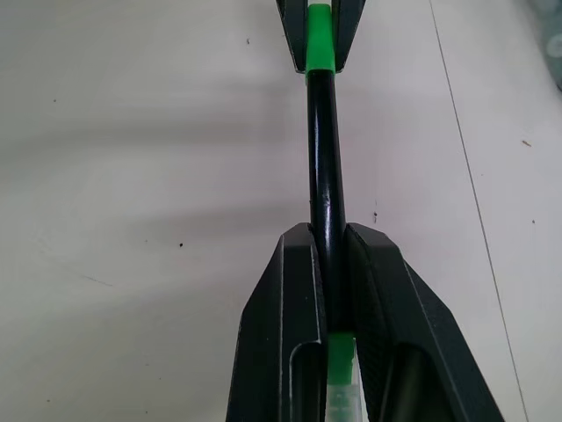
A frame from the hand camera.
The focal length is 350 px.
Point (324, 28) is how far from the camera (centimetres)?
roughly 11.1 centimetres
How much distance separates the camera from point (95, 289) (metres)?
roughly 0.152 metres
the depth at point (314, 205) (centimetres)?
roughly 9.5 centimetres
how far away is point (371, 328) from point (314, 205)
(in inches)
roughly 1.5 inches
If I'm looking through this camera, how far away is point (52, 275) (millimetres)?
roughly 146 millimetres
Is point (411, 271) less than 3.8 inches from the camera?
yes
